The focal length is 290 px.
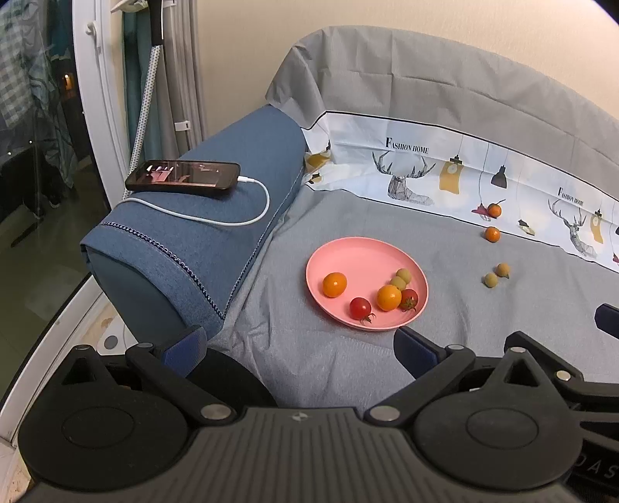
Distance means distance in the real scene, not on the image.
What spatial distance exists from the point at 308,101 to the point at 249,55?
1.319 feet

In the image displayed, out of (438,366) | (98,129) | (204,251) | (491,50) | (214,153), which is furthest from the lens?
(98,129)

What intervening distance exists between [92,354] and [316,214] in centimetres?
54.2

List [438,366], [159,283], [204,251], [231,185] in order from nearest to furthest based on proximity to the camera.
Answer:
[438,366]
[159,283]
[204,251]
[231,185]

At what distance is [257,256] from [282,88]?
530mm

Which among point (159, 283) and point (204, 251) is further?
point (204, 251)

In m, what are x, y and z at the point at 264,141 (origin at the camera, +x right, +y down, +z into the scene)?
(-0.076, -0.235, 0.542)

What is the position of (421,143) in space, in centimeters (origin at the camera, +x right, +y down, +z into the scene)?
(32.0, -31.1, 68.6)

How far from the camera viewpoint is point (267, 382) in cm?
33.8

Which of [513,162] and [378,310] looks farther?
[513,162]

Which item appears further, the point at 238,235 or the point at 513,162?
the point at 513,162

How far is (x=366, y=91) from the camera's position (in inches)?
25.98

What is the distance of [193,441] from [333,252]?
0.457 metres

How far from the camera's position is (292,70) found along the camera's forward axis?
2.171 ft

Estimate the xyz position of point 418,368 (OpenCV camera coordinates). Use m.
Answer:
(0.050, 0.047, 0.110)

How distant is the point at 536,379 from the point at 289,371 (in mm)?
313

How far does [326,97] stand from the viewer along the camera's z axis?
0.678 m

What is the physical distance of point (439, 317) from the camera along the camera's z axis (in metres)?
0.411

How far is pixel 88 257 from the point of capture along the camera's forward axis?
0.942ft

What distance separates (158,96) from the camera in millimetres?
698

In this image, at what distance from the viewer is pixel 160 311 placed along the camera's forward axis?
0.290 meters

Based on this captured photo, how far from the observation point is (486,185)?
0.700m

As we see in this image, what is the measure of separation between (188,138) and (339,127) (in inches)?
18.61
